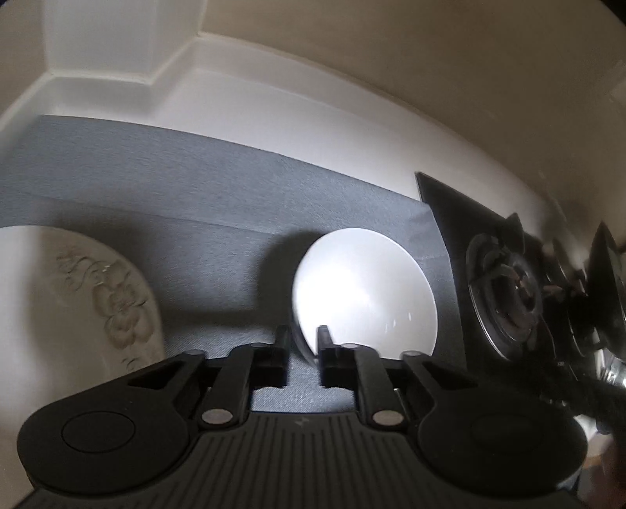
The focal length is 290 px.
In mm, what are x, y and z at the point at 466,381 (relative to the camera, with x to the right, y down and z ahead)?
(45, 35, 69)

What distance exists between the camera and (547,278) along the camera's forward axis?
47.4cm

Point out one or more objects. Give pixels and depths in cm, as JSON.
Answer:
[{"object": "white bowl", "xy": [364, 290], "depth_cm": 21.4}, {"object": "pale plate", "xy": [59, 305], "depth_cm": 14.9}, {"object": "grey mat", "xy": [196, 204], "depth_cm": 24.5}]

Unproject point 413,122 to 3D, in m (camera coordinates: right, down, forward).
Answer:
(0.174, -0.222, 0.415)

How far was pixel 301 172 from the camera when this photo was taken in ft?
1.012

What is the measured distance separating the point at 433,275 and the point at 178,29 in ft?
1.313

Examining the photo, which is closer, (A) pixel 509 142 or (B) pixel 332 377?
(B) pixel 332 377

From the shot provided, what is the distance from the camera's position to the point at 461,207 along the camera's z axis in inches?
16.54

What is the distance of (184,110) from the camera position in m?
0.300

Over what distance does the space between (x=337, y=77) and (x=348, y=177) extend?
6.63 inches

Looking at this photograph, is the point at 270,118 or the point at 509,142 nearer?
the point at 270,118

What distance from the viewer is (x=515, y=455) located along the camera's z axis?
37 mm

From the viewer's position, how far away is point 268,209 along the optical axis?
27.2cm

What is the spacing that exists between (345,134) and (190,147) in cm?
21.9

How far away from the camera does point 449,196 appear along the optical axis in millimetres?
418

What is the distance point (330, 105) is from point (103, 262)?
1.234ft

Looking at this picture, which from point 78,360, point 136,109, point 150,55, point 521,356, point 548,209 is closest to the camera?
point 78,360

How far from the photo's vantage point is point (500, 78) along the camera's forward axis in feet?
1.064
